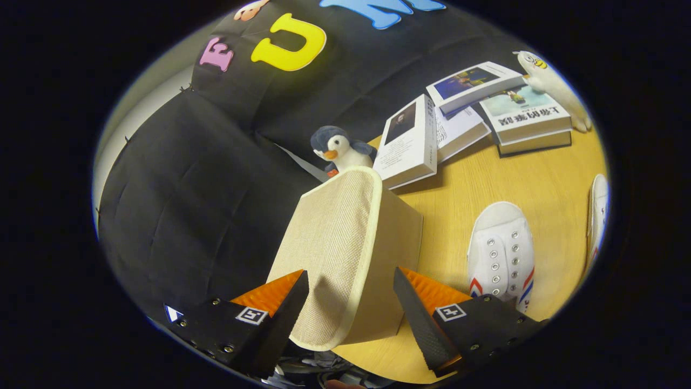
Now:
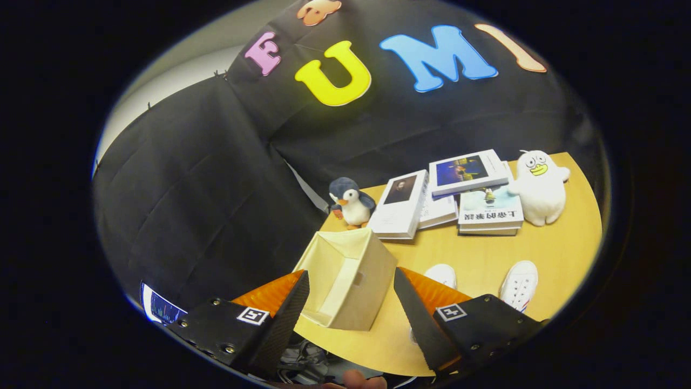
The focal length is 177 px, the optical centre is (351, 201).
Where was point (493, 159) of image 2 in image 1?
[494, 66]
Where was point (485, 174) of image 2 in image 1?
[495, 76]
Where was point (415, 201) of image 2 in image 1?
[423, 124]
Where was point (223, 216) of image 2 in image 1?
[224, 217]
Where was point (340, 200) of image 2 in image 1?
[327, 153]
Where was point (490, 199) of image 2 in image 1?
[520, 99]
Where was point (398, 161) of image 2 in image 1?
[391, 103]
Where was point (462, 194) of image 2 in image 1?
[481, 102]
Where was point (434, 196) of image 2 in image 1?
[446, 114]
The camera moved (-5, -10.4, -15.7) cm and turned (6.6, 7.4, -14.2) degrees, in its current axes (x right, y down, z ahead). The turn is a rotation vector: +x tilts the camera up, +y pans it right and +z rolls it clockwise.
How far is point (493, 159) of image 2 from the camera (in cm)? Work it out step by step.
In image 1: (494, 66)
Lens distortion: too large to triangulate
Depth by eye ≈ 39.7 cm
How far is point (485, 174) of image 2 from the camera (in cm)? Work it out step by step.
In image 1: (495, 76)
Lens distortion: too large to triangulate
Depth by eye ≈ 38.5 cm
